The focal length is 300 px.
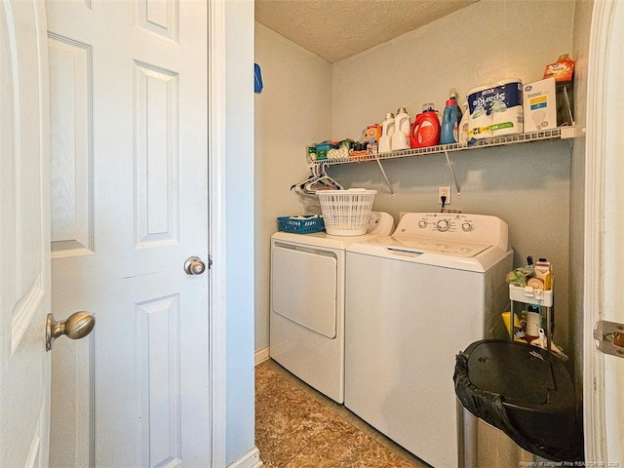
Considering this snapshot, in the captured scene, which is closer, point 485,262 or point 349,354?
point 485,262

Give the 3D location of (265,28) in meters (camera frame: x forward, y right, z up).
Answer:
(2.15, -0.33, 1.46)

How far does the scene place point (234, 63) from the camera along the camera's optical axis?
1159 millimetres

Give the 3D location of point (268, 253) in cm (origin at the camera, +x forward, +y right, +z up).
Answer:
(228, -33, -14)

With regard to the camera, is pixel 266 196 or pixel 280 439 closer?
pixel 280 439

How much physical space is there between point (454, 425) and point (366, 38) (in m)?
2.49

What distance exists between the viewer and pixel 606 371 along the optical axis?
530 millimetres

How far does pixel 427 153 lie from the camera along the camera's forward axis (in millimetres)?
1844

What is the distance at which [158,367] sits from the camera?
1.00 meters

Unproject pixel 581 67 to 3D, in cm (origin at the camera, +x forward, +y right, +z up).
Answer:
(111, 99, 61)

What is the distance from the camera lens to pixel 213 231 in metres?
1.11

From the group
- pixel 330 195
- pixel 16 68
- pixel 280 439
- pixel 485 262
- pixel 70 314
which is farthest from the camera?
pixel 330 195

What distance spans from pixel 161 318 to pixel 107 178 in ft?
1.53

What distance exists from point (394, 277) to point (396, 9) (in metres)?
1.72

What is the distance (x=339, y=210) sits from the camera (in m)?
1.91

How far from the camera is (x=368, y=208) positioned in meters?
1.93

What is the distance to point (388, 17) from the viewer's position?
79.4 inches

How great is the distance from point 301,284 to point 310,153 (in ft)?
3.76

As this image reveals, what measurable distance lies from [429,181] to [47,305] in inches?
82.3

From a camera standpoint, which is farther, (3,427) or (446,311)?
(446,311)

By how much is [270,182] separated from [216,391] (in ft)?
4.87

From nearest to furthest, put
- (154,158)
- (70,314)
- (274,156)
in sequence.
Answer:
(70,314)
(154,158)
(274,156)

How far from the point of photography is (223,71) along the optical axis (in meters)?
1.09
